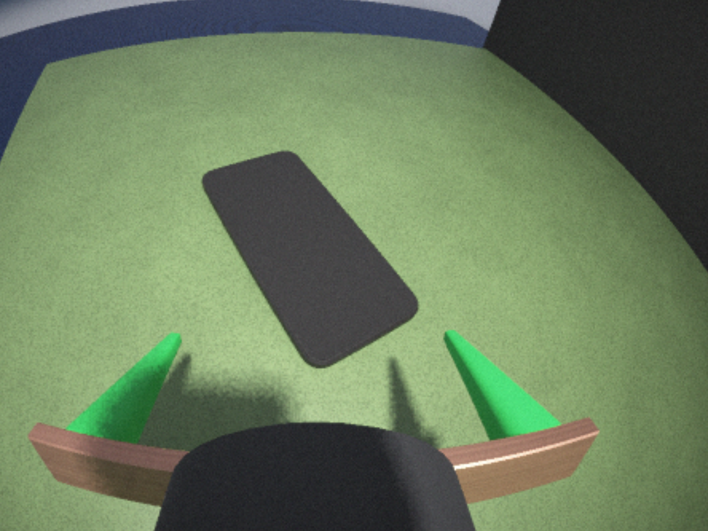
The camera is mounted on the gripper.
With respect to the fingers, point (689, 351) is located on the right.
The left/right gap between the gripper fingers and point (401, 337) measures 1.9 in right.
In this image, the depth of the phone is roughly 8.3 in.
